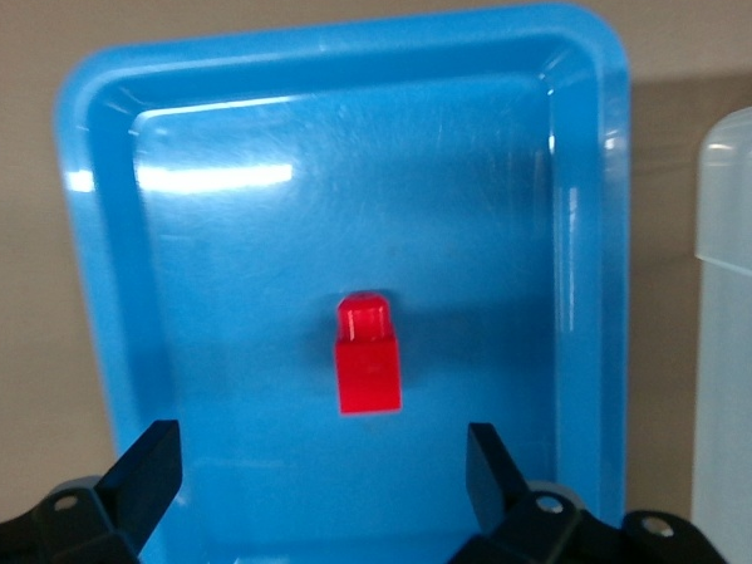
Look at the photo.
Looking at the gripper, is the blue tray at pixel (432,161) off to its left or its right? Tell me briefly.
The blue tray at pixel (432,161) lies to the gripper's right.
Tool tip moves 0.057m along its heading. Still short of the blue tray at pixel (432,161) afterwards?
yep
